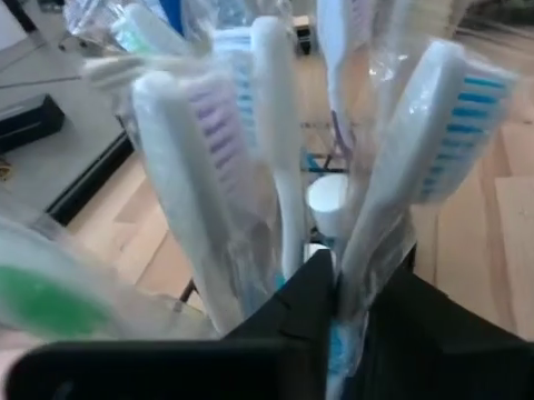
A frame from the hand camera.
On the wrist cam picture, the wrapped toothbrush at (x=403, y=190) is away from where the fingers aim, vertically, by 1.2 inches up.
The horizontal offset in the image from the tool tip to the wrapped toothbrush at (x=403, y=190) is 0.4 inches to the right.
